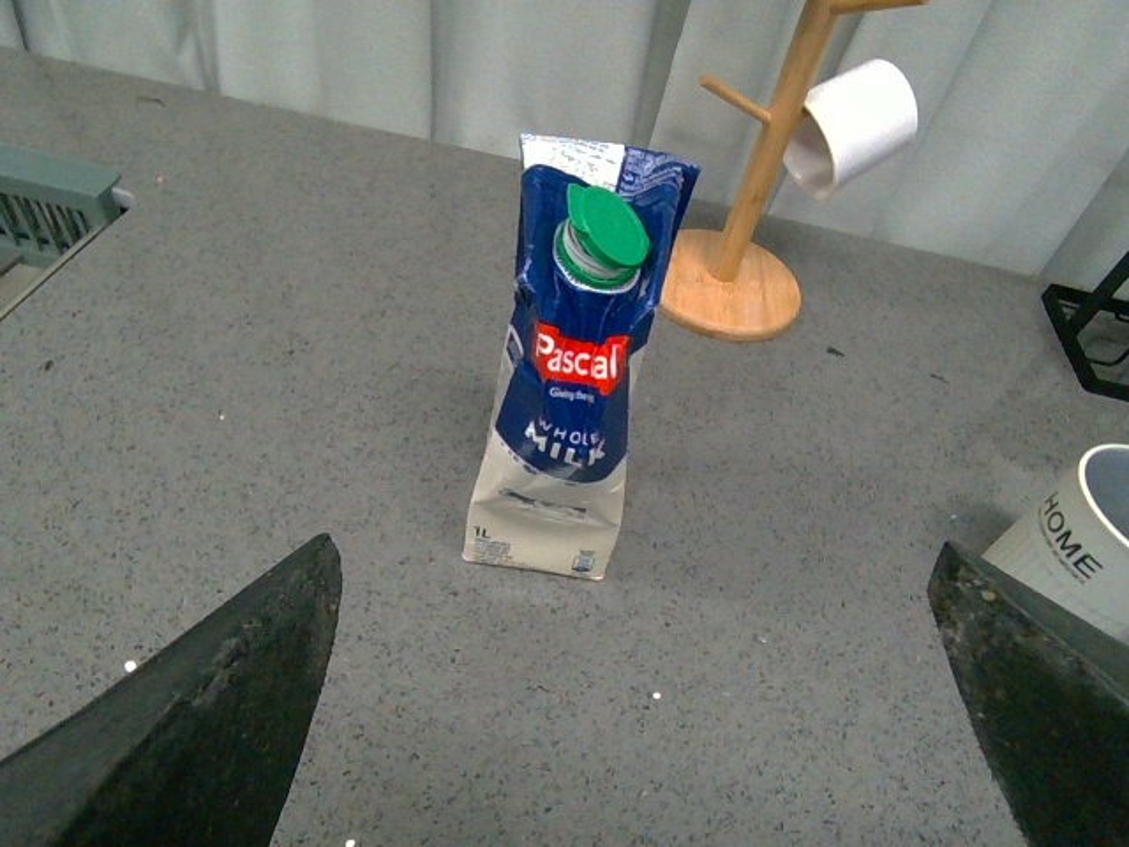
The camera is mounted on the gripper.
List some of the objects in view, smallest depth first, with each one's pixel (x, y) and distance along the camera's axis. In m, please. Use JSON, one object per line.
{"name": "blue milk carton", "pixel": [600, 221], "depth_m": 0.228}
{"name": "white mug", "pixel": [1073, 547], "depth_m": 0.330}
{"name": "white mug", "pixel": [851, 122], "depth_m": 0.445}
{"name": "green dish rack", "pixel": [50, 205], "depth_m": 0.526}
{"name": "wooden mug holder", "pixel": [724, 284], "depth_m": 0.543}
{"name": "black metal rack", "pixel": [1069, 311], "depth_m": 0.609}

